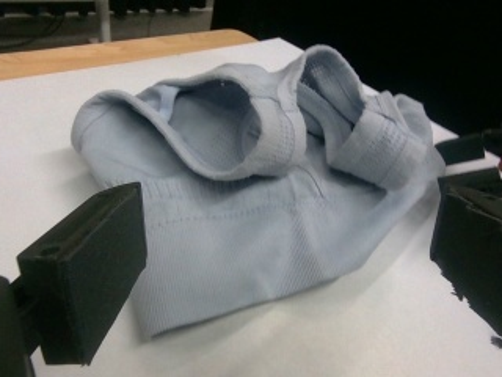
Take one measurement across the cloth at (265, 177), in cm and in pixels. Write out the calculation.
Actual span ≈ 15.3 cm
Endpoints: (230, 62), (299, 289)
Apparent span = √((299 - 230)² + (289 - 62)²) = 237 px
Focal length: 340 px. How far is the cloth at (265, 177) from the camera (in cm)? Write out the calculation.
Depth = focal length · actual span / apparent span = 340 · 15.3 / 237 = 21.9 cm
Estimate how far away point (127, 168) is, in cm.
21.5
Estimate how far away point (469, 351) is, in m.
0.209
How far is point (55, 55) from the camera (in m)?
0.400
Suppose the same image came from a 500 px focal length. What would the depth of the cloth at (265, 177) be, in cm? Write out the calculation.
Depth = focal length · actual span / apparent span = 500 · 15.3 / 237 = 32.3 cm
